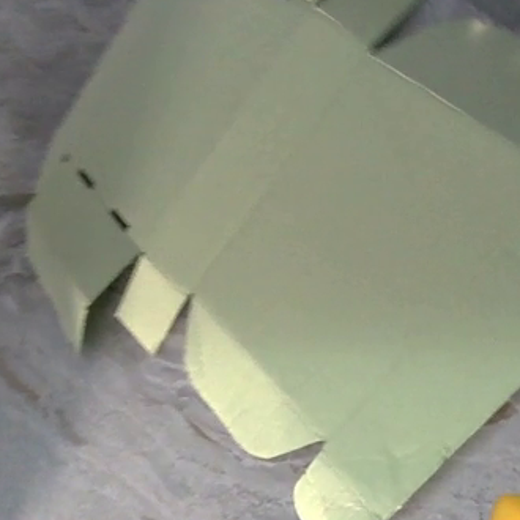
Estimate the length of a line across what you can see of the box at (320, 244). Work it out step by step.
True size: about 20.9 cm
Endpoints: (216, 411), (462, 21)
Size in pixels = sqrt((462 - 216)^2 + (411 - 21)^2) = 461 px
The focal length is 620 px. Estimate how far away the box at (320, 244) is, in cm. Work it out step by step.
Distance from the camera = focal length * true size / size in pixels = 620 * 20.9 / 461 = 28.1 cm
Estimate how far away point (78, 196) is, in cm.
38.4
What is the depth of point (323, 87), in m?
0.297
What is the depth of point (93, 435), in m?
0.353
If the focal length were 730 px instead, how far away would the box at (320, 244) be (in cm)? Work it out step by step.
Distance from the camera = focal length * true size / size in pixels = 730 * 20.9 / 461 = 33.1 cm
